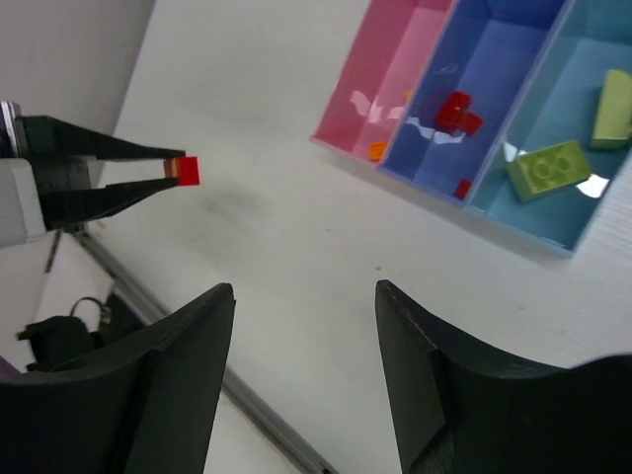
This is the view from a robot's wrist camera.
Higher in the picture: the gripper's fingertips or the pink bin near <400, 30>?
the pink bin near <400, 30>
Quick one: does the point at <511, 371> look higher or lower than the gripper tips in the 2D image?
lower
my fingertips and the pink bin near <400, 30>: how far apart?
0.323m
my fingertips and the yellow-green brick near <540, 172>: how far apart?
0.240m
